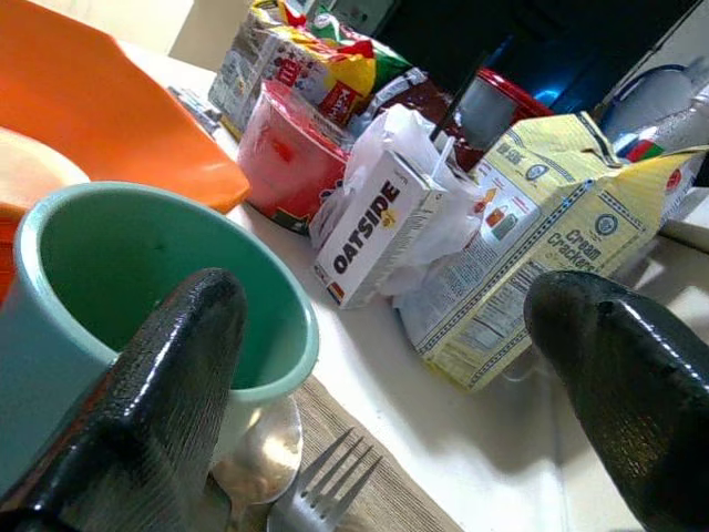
depth from camera for the surface at column 312, row 71
I need it in metres. Round it.
0.45
Report the depth value at the surface at column 95, row 344. I need it in metres. Round it.
0.10
Estimate, in the real 3D scene, the distance from the surface at column 129, row 256 to the surface at column 312, row 71. I need it in metres. Round it.
0.35
Please identify which of the surface at column 523, row 207 and the surface at column 609, row 374 is nearest the camera.
surface at column 609, row 374
By what amount is the surface at column 116, row 88 deeper than the surface at column 129, row 256? I need it in metres. Round it.
0.13
Estimate how far from the lens the surface at column 404, row 306 is. I need it in metres. Round it.
0.38
Between the surface at column 404, row 306 and the surface at column 523, row 207, what's the distance? I need it in metres. Round it.
0.12
